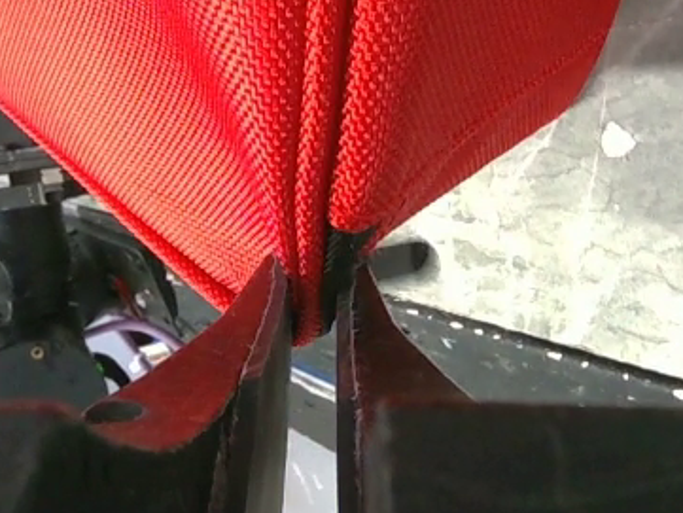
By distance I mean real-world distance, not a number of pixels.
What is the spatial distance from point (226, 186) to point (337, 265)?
23 mm

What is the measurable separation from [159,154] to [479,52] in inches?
2.48

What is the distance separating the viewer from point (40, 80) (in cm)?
16.5

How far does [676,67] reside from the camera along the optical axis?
0.159 meters

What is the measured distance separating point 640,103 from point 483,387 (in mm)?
141

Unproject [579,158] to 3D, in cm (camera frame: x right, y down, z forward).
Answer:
(6.2, -2.6, 19.2)

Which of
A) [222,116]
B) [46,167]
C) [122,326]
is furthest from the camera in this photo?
[122,326]

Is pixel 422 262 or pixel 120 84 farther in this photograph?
pixel 422 262

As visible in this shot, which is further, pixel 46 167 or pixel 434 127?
pixel 46 167

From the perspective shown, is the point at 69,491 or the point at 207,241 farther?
the point at 207,241

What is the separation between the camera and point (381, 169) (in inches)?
4.21

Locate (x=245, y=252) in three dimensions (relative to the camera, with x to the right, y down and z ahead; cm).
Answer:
(-1.7, -0.1, 13.3)

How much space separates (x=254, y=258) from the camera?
0.132 meters

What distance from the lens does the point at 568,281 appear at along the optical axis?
221 millimetres

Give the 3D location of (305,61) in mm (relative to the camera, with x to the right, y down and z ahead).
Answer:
(-5, -25, 94)

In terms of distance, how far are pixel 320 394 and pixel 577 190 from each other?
0.456 feet

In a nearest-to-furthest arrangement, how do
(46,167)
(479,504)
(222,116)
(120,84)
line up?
(479,504)
(222,116)
(120,84)
(46,167)

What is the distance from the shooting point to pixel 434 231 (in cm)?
25.4

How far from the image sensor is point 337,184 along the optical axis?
4.26 inches

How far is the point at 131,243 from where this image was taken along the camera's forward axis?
1.592ft

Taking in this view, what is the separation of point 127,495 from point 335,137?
68mm

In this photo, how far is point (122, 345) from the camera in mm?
549

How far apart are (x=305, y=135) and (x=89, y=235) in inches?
17.71
